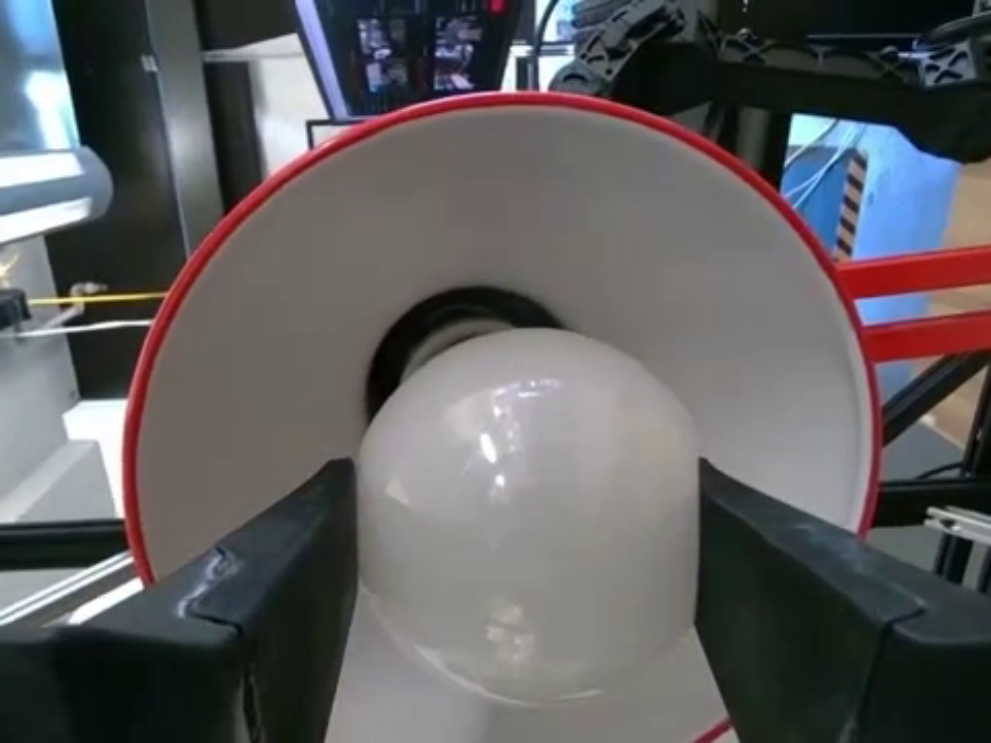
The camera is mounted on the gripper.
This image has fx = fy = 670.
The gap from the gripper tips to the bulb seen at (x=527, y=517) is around 1.6 cm.
